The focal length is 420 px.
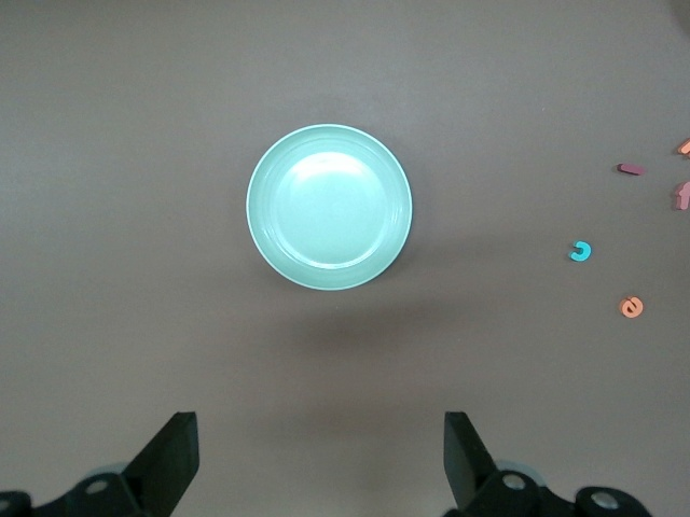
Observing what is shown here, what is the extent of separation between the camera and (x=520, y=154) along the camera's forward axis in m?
0.50

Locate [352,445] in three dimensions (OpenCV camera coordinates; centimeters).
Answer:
(0.5, 25.6, 58.5)

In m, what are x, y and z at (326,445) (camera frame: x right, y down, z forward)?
(-0.031, 0.257, 0.587)

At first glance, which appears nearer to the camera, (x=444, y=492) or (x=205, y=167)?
(x=205, y=167)

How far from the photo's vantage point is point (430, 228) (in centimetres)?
52.1

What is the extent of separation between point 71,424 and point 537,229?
0.69 metres

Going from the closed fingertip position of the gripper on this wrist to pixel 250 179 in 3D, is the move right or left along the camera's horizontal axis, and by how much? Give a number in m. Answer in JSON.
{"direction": "left", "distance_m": 0.104}

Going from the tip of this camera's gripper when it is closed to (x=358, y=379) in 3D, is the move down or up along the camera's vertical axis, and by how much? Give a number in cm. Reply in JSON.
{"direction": "down", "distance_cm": 9.5}

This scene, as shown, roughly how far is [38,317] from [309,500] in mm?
460

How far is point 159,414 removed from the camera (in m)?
0.59

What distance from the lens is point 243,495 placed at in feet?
2.00

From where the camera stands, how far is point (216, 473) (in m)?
0.60

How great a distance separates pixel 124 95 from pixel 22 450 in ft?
1.74

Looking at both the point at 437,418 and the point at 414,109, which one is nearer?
the point at 414,109

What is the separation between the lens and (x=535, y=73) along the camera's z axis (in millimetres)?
481

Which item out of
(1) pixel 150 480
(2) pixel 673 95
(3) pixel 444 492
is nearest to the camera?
(1) pixel 150 480

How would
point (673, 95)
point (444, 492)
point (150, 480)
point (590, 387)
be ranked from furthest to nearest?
point (444, 492), point (590, 387), point (673, 95), point (150, 480)

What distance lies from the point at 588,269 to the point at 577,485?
1.020ft

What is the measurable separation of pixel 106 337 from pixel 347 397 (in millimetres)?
341

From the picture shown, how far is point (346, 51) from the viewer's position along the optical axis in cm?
48.4

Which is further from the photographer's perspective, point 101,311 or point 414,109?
point 101,311

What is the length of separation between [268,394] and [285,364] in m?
0.05

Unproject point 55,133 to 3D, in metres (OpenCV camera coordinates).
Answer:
(-0.365, -0.162, 0.516)

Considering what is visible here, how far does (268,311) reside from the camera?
0.55 metres

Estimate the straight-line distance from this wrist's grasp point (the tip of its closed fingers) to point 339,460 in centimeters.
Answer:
47.9

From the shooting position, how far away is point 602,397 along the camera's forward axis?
557 millimetres

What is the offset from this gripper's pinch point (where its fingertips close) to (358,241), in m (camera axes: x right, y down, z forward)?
(0.023, -0.089, 0.355)
